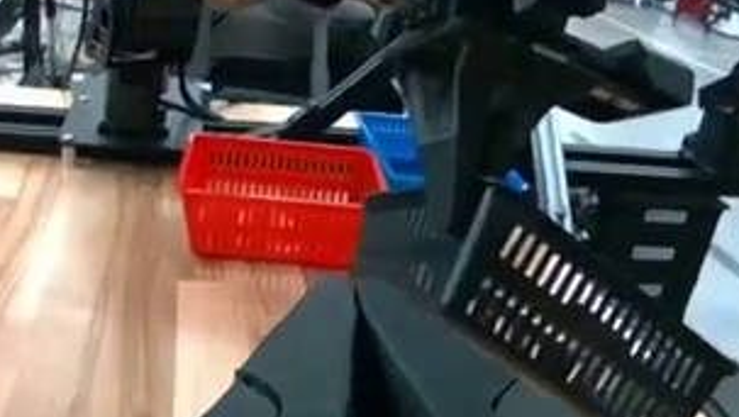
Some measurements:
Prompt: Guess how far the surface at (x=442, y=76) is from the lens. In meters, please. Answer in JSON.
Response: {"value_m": 0.318}

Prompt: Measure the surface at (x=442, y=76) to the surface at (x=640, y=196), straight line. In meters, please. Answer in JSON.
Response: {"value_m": 0.568}

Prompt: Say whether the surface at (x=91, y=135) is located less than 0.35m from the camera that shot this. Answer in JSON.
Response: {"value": false}

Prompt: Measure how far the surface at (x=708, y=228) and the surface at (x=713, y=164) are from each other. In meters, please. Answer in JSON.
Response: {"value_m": 0.066}

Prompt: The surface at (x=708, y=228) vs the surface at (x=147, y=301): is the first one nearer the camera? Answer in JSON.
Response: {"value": false}

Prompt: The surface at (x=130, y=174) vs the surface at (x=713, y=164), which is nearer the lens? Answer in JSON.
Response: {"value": "surface at (x=130, y=174)"}

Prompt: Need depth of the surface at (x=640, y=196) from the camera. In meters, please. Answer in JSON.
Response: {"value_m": 0.830}

